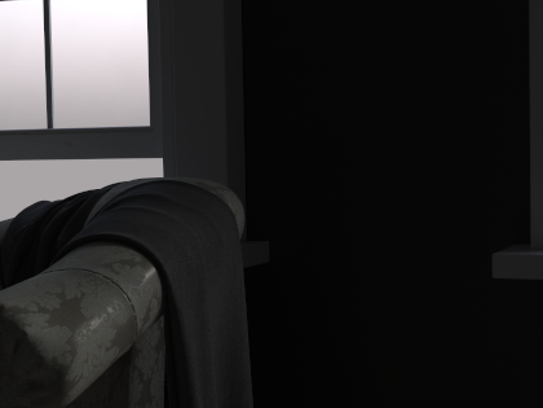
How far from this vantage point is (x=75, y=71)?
3.87m

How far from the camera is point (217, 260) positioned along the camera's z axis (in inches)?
99.3

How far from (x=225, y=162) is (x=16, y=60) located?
0.91m

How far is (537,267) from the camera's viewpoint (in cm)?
302

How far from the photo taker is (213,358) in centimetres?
254

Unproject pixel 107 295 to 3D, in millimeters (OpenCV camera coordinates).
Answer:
(-304, 171, 2146)

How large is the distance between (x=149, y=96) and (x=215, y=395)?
1.54m

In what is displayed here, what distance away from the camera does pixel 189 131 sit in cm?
359

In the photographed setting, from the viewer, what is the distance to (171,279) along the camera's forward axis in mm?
2284

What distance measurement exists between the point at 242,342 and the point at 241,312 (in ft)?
0.22

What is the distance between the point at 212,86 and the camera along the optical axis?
3.55 meters

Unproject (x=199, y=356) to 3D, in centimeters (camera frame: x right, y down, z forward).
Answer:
(-15, 32, 238)

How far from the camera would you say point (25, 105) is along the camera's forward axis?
13.0 ft

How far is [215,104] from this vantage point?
3545 millimetres

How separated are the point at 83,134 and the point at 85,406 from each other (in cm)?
160

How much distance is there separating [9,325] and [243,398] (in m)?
0.76

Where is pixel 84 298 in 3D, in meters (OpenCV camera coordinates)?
(-0.34, 0.17, 2.12)

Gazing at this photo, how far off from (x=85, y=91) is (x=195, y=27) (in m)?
0.51
